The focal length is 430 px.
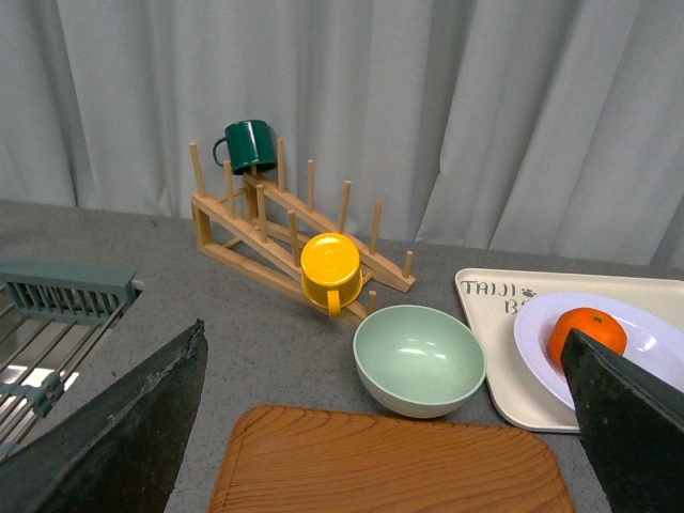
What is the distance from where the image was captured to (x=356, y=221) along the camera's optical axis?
2.341 ft

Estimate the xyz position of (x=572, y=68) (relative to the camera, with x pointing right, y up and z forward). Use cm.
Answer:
(30.2, 25.4, 55.3)

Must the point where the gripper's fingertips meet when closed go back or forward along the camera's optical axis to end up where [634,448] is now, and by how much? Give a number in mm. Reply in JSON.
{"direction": "back", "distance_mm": 24}

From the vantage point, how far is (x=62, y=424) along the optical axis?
0.222ft

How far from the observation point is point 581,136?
60.2 cm

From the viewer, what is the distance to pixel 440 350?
19.15 inches

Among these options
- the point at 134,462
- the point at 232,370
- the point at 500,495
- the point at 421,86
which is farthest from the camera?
the point at 421,86

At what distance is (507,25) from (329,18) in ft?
0.752

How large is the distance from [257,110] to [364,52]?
0.184 metres

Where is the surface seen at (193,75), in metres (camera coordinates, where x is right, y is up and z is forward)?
(-0.218, 0.277, 0.626)

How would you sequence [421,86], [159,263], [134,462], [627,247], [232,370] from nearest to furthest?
[134,462], [232,370], [421,86], [159,263], [627,247]

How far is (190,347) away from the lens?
0.089 m

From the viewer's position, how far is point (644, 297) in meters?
0.642

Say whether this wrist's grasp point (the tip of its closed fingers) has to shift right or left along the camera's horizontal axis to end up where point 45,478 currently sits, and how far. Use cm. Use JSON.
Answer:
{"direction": "left", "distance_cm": 5.1}

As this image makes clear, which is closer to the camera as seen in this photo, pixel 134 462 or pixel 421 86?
pixel 134 462

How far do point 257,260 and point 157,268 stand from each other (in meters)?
0.146

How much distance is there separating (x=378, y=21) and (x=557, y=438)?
0.531m

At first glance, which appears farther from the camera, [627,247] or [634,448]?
[627,247]

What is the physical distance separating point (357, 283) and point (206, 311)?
20.4cm

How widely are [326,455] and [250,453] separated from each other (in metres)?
0.068

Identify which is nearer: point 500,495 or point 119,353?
point 500,495

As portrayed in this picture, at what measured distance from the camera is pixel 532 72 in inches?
23.02

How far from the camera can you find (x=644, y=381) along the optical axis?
0.260 ft

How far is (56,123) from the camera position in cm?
69.0

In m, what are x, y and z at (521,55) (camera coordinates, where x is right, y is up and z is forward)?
(0.242, 0.280, 0.570)

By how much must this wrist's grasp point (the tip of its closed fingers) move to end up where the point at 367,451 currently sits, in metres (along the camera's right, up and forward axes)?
(0.013, -0.154, 0.285)

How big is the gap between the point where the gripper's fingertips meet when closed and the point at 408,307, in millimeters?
397
